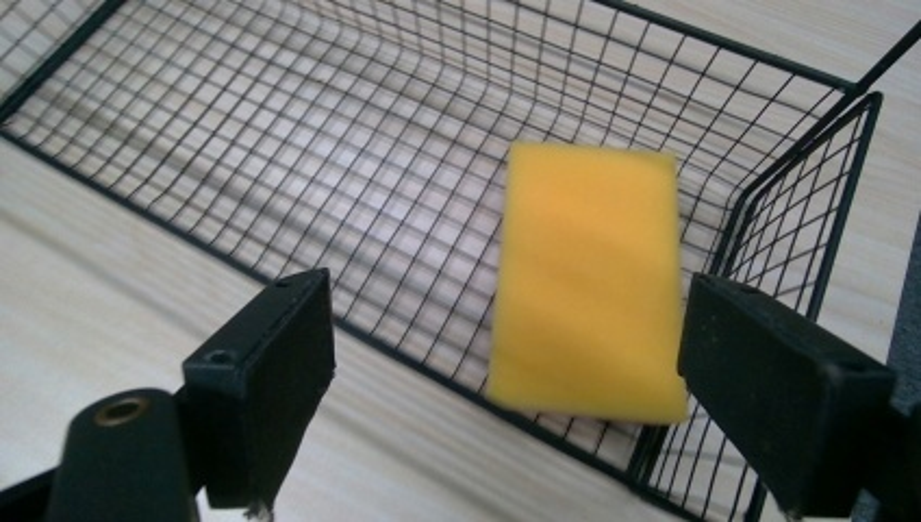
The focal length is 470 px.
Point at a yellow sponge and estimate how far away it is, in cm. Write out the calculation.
Position in the image: (587, 283)
Opposite edges: (584, 416), (610, 149)
Apparent size = sqrt((610 - 584)^2 + (416 - 149)^2) = 268 px
Actual size: about 10.6 cm
Depth = focal length * actual size / apparent size = 470 * 10.6 / 268 = 18.6 cm
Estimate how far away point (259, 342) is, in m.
0.068
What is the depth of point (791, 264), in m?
0.209
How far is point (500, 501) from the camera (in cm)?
18.4
